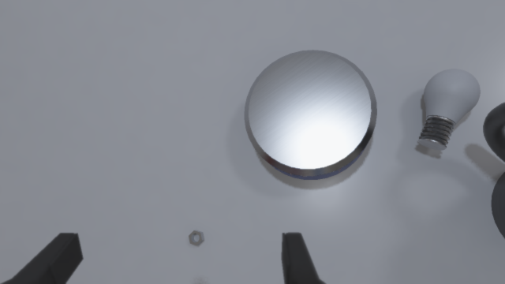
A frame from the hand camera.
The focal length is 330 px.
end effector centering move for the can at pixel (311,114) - 2.3 inches to the right, 0.4 inches up.
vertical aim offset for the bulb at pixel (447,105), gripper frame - 0.7 inches up.
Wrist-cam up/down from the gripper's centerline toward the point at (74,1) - Up.
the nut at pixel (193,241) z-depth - 9.5 inches.
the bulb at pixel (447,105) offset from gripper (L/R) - 5.5 inches to the right.
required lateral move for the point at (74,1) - Left.
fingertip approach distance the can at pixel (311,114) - 4.5 inches.
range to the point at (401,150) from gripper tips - 6.9 inches.
